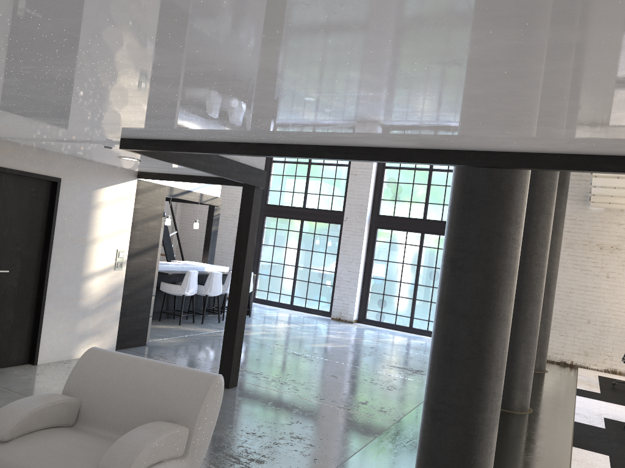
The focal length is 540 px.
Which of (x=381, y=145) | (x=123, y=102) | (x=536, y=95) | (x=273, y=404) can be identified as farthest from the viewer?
(x=273, y=404)

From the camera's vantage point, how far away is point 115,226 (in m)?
6.55

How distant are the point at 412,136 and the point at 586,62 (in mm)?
1288

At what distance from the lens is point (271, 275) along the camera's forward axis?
13539mm

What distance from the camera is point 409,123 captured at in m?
2.54

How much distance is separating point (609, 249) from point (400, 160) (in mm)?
8456

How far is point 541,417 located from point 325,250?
7.25 meters

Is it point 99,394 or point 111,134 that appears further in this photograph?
point 111,134

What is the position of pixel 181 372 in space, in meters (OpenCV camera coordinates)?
(-0.82, 0.81, 3.39)

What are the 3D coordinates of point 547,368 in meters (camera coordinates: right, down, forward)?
(4.13, 2.23, 9.52)

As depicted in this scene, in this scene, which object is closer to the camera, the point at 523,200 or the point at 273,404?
the point at 523,200

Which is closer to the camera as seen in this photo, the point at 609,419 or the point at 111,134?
the point at 111,134

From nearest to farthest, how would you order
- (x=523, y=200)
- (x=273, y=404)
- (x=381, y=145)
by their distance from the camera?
(x=381, y=145), (x=523, y=200), (x=273, y=404)

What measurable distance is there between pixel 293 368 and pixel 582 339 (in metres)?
6.04

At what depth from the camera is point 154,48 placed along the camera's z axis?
1.92m

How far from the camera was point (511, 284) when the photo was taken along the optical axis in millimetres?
3676

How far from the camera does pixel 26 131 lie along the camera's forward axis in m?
4.45

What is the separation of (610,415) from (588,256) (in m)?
4.12

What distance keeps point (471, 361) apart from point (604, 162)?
1.57 meters

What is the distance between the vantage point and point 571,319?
10.2 meters

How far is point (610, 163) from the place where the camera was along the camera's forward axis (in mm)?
2656

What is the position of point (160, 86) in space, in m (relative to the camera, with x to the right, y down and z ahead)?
(-0.69, -0.71, 2.44)

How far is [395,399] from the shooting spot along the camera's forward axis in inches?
246
